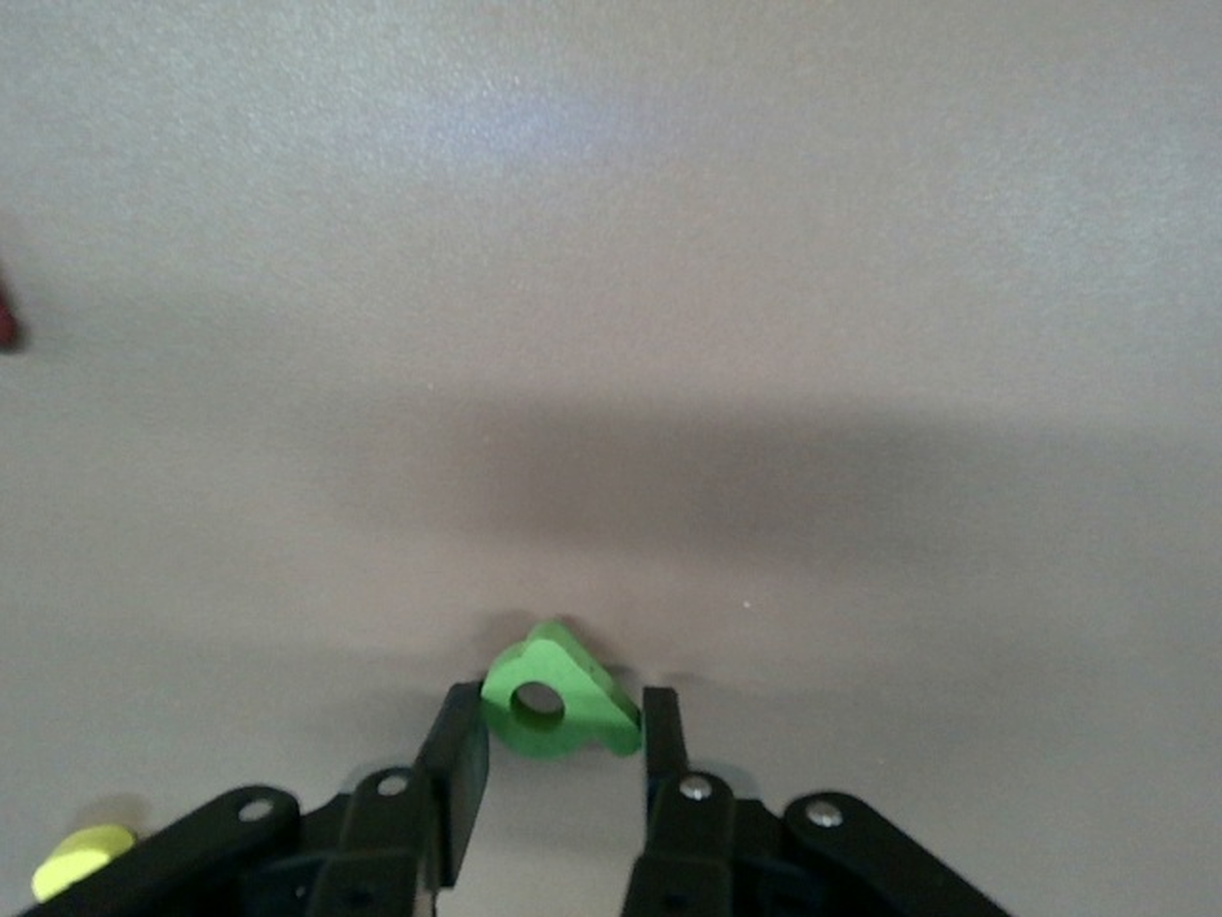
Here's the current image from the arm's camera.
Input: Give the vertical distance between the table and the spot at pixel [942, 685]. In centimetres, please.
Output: Roughly 0.0cm.
